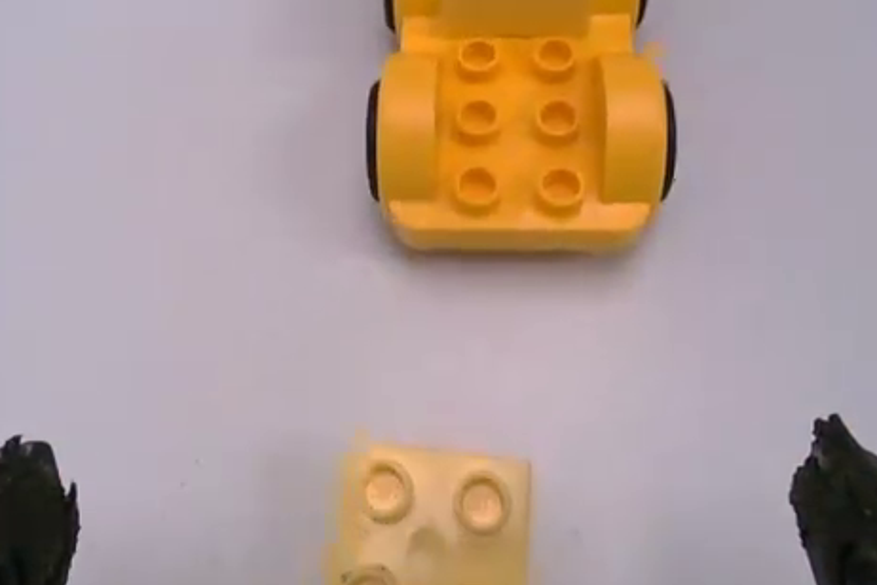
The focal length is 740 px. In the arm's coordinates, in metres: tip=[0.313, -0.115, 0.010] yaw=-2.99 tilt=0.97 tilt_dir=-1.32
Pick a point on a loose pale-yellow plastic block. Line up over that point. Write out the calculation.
Loose pale-yellow plastic block: at (431, 565)
Going straight down, the gripper lands at: (444, 513)
Error right in the picture: about -0.002 m
Error up in the picture: about -0.008 m
Picture right, in the arm's axes = (cos(yaw), sin(yaw)) = (cos(-2.99), sin(-2.99)) = (-0.989, -0.151)
Picture up, in the arm's axes = (-sin(yaw), cos(yaw)) = (0.151, -0.989)
Move = error right * picture right + error up * picture up = -0.002 * (-0.989, -0.151) + (-0.008) * (0.151, -0.989) = (0.001, 0.008) m
New position = tip + move = (0.313, -0.115) + (0.001, 0.008) = (0.314, -0.107) m
Distance to move = sqrt(0.001^2 + 0.008^2) = 0.008 m
Lined up to begin with (within 0.02 m)? 0.008 < 0.02, so yes
